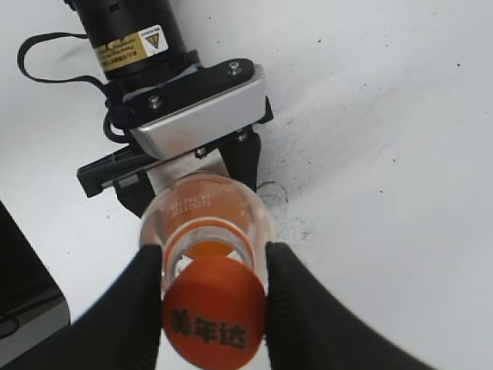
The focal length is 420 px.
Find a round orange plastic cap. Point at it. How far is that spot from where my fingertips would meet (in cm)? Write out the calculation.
Where the fingertips would meet: pixel (215, 278), depth ~ 12.1 cm
Round orange plastic cap: pixel (214, 303), depth ~ 10.5 cm
Ahead = object depth - fingertip depth = 10.5 - 12.1 = -1.6 cm
Right of the fingertips ~ 0.0 cm
Down from the fingertips ~ 0.3 cm
Distance = sqrt(ahead**2 + right**2 + down**2) = sqrt((-1.6)**2 + 0.0**2 + 0.3**2) = 1.6 cm
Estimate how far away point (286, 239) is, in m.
0.362
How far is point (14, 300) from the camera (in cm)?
69.5
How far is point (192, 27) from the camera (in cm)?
34.9
